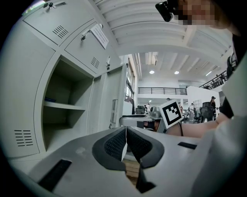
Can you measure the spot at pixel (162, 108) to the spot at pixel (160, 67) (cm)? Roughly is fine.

Best guess: 645 cm.

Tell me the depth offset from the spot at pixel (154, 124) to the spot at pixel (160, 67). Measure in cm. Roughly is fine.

Around 455 cm deeper.

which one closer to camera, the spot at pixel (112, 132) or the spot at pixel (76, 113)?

The spot at pixel (112, 132) sits closer.

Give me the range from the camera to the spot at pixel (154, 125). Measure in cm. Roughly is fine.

The camera is 15 cm from the spot at pixel (154, 125).

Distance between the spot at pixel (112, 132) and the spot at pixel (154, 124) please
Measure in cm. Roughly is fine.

Roughly 13 cm.

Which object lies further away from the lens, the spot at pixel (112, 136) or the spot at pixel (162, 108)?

Probably the spot at pixel (162, 108).

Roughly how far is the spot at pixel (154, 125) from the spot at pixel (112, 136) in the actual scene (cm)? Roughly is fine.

13 cm or so.

